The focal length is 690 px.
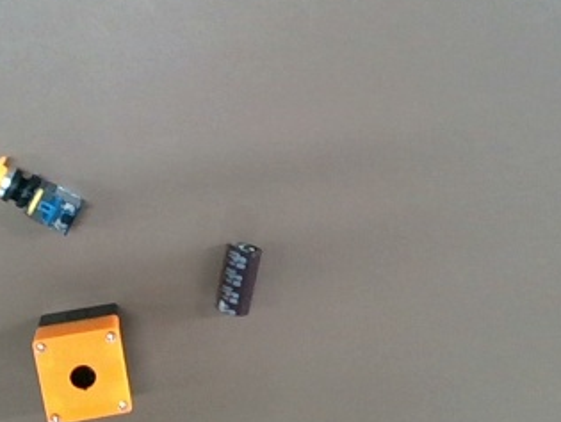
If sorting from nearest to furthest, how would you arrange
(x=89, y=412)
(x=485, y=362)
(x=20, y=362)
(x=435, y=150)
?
(x=89, y=412), (x=20, y=362), (x=435, y=150), (x=485, y=362)

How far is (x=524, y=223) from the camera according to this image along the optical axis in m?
0.694

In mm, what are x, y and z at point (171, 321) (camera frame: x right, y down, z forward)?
(-101, 102, 631)

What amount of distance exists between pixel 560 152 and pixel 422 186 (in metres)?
0.137

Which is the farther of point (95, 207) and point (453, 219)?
point (453, 219)

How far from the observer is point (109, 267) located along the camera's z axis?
60.7 centimetres

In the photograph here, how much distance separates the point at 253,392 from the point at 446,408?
198mm

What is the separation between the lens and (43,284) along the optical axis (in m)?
0.596

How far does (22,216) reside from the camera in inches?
22.79

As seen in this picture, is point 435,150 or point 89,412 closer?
point 89,412

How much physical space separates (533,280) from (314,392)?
240 millimetres

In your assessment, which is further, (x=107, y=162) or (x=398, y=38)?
(x=398, y=38)

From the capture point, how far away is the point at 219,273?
2.074 ft

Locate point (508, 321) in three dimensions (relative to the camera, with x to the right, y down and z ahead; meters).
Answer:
(0.221, 0.109, 0.712)

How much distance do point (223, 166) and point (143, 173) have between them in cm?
7.1

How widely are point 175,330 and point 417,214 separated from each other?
0.250 metres

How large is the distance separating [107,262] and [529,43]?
0.431 m

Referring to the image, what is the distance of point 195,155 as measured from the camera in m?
0.605

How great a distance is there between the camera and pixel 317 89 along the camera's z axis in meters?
0.619

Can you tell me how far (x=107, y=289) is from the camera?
611 mm

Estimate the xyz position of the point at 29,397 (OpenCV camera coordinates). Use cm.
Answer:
(-23.2, 17.3, 61.4)

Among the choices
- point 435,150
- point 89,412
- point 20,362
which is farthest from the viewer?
point 435,150

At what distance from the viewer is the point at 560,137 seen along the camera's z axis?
2.243 ft
